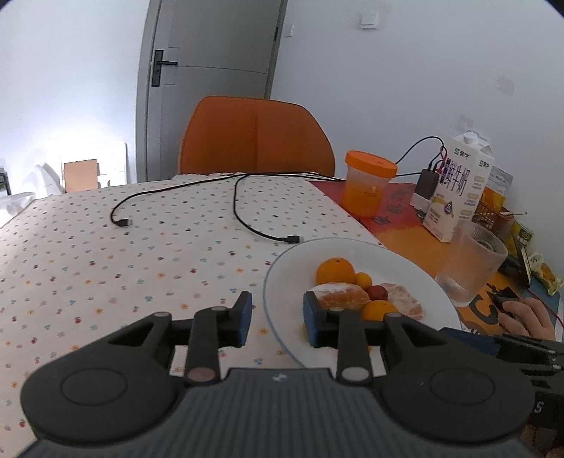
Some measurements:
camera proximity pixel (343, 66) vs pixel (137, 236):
pixel (137, 236)
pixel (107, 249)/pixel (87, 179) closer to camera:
pixel (107, 249)
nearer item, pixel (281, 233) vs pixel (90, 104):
pixel (281, 233)
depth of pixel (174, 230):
34.7 centimetres
